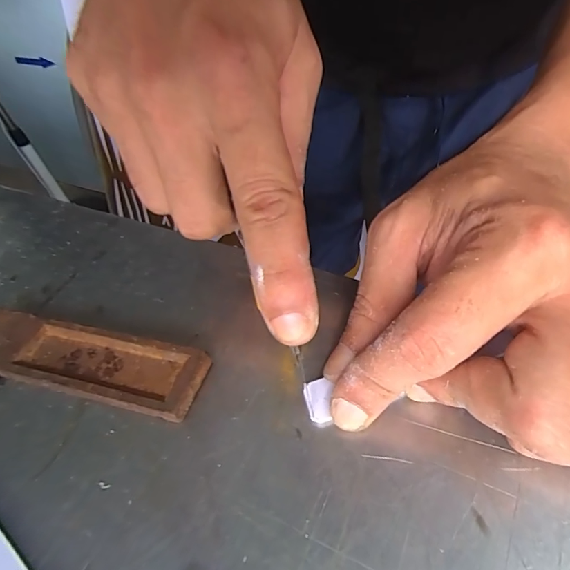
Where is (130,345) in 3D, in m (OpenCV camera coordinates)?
(-0.062, 0.024, 0.167)

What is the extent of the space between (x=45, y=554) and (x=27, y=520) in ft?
0.04

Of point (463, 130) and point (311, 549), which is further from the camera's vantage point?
point (463, 130)

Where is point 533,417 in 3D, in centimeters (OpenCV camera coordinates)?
(5.9, 3.2, 9.0)

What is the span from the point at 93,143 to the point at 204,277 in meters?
1.14

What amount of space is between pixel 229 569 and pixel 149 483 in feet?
0.13

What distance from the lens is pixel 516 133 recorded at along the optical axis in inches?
6.07

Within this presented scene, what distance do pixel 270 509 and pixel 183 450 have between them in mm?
37

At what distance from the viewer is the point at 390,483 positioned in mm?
124

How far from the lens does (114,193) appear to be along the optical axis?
3.935ft

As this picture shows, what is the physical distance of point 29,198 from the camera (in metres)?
0.27

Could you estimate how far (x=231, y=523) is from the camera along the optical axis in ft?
0.41

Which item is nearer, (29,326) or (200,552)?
(200,552)

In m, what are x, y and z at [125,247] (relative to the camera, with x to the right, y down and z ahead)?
(-0.087, -0.021, 0.225)

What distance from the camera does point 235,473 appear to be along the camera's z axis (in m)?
0.13

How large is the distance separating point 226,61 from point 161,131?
0.104 feet

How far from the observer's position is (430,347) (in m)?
0.11

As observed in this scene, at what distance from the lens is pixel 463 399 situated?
0.368ft

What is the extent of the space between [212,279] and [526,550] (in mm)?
155

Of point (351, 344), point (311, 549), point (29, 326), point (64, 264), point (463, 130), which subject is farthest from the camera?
point (463, 130)

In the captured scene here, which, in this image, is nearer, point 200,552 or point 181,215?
point 200,552

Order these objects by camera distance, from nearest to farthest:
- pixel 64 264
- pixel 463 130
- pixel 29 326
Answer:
pixel 29 326, pixel 64 264, pixel 463 130

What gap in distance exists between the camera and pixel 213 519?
12.6 centimetres
